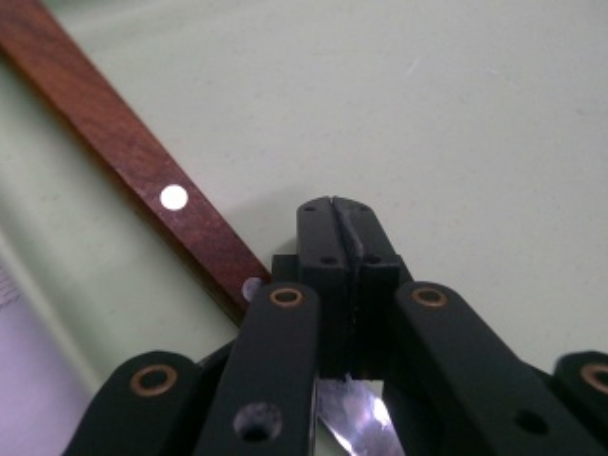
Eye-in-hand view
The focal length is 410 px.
**Question:** Distance from the spot at pixel <565, 175> to the spot at pixel <375, 331>, in mm? Roughly is fine. Don't use digits.
**Answer:** one hundred twenty-nine millimetres

**Question:** Distance from the spot at pixel <183, 213> to the handle @ <122, 143>, in mm? Roughly is fine. Don't use digits.
**Answer:** twenty-two millimetres

**Question:** Distance from the spot at pixel <546, 73> to the spot at pixel <209, 213>, in mm? Roughly is fine. Don't use digits.
**Answer:** one hundred sixty-seven millimetres

**Question:** Distance from the spot at pixel <135, 128> to the spot at pixel <365, 337>, in mm? Roughly is fine. Don't use digits.
**Answer:** seventy millimetres

**Question:** How far away does the handle @ <122, 143> sit from the point where this was shot, in mm? Roughly is fine. Don't use digits.
**Answer:** ninety-four millimetres

**Question:** How far from the camera would you say the spot at pixel <183, 213> is, in mm? Roughly is fine. Don't use digits.
**Answer:** ninety-five millimetres

**Question:** I want to know how far the spot at pixel <565, 175> is from the camera. Use mm. Roughly is fine. Don't use digits.
**Answer:** one hundred sixty-five millimetres

**Question:** Check whether the distance from the camera to the spot at pixel <135, 128> exceeds 130 millimetres.
**Answer:** no

